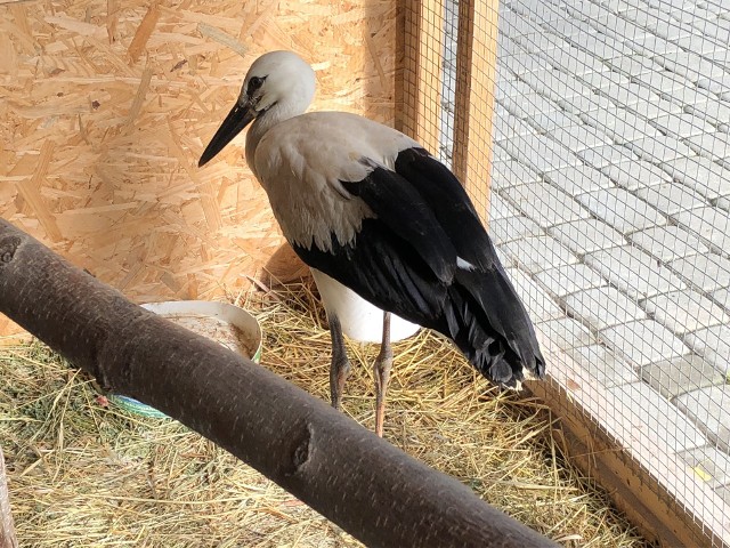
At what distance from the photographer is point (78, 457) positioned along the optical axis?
295 centimetres

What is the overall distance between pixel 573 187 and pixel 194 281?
163 cm

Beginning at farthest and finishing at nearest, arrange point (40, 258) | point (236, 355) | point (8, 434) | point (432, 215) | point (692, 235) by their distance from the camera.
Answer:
point (692, 235)
point (8, 434)
point (432, 215)
point (40, 258)
point (236, 355)

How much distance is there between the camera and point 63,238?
3.25m

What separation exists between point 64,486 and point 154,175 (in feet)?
3.41

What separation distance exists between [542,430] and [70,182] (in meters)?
1.65

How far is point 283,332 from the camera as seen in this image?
3537 millimetres

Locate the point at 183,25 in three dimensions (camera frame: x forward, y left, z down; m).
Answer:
(3.14, 0.56, -0.77)

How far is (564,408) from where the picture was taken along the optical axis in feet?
10.0

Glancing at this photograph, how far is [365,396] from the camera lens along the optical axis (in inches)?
129

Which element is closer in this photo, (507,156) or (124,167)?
(124,167)

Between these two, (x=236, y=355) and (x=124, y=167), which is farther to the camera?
(x=124, y=167)

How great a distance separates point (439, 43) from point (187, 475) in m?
1.60

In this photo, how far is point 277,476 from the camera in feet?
3.47

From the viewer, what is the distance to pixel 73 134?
3.14 m

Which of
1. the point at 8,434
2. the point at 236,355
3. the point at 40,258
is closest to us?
the point at 236,355

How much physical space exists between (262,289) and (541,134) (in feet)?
4.55

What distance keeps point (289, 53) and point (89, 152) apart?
75cm

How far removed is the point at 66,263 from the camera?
1.41m

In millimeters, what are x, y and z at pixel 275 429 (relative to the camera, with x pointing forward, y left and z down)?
(1070, 94, 164)

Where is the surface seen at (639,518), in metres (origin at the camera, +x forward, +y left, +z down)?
(2.74, -0.74, 0.66)

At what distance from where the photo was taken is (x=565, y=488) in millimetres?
2885
